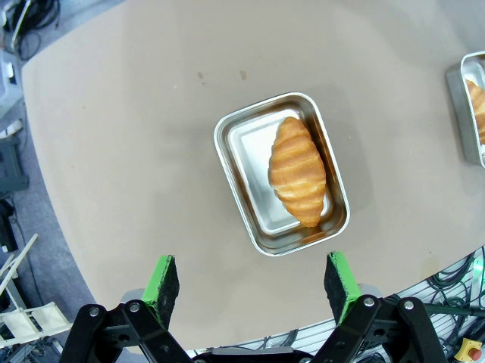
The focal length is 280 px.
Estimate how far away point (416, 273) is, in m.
0.391
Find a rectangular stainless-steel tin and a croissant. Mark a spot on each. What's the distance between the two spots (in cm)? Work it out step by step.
Rectangular stainless-steel tin: pixel (245, 134), depth: about 36.4 cm
Croissant: pixel (297, 169), depth: about 32.8 cm
Difference across the image: about 8.0 cm
Depth difference = 36.4 - 32.8 = 3.6 cm
Distance = sqrt(difference across the image^2 + depth difference^2) = sqrt(8.0^2 + 3.6^2) = 8.8 cm
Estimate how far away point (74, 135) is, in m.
0.375
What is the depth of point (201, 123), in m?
0.364
